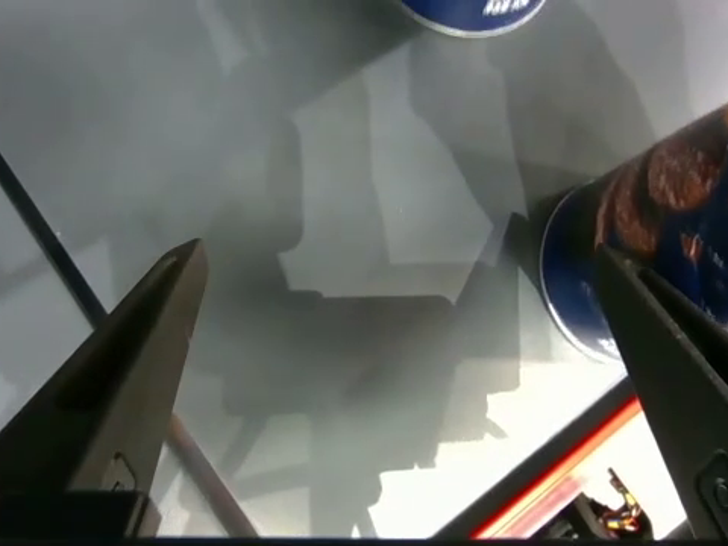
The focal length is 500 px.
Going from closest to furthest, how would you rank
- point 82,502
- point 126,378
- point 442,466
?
point 82,502 < point 126,378 < point 442,466

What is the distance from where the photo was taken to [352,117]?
6.83 inches

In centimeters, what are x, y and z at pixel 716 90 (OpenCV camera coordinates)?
(13.3, -6.9, 18.6)

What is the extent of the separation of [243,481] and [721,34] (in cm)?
23.7

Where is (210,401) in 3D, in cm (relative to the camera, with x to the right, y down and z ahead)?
(-4.8, 4.0, 15.4)

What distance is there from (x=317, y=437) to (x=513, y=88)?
139mm

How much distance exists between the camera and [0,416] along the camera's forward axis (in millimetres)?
148

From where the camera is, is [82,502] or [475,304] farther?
[475,304]

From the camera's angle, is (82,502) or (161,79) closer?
(82,502)

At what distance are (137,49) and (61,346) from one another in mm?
103

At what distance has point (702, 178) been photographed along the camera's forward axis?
103 mm

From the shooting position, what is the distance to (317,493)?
152 mm

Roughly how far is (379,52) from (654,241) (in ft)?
0.371

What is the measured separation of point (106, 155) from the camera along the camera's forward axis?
6.49 inches

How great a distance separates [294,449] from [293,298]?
0.048 m

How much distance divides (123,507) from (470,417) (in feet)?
0.391

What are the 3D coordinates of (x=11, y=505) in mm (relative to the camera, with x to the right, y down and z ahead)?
(-44, 29, 62)

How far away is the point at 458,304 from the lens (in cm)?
16.6

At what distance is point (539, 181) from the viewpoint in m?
0.175

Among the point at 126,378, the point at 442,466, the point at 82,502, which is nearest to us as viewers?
the point at 82,502

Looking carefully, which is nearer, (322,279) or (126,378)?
(126,378)

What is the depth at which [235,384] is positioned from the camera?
0.156 m

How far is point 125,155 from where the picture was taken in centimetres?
16.5
